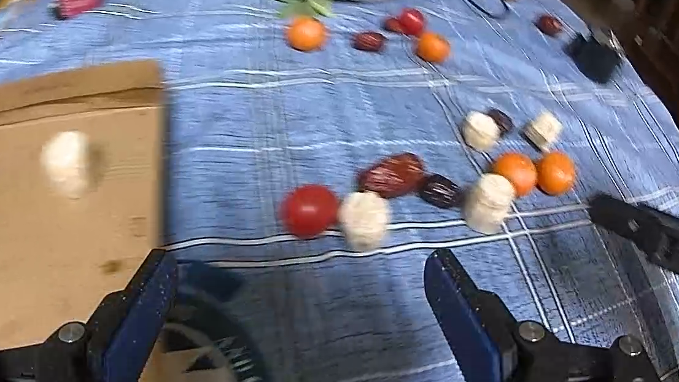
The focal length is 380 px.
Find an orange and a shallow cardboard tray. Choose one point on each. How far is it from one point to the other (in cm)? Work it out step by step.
Orange: at (305, 32), depth ≈ 32.7 cm
Shallow cardboard tray: at (12, 260), depth ≈ 17.1 cm
Offset across the image ≈ 24.6 cm
Depth offset = 32.7 − 17.1 = 15.6 cm
Straight-line distance = √(offset across the image² + depth offset²) = √(24.6² + 15.6²) = 29.1 cm
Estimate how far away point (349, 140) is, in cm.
26.5
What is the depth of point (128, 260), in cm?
18.6
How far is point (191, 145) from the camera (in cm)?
25.0
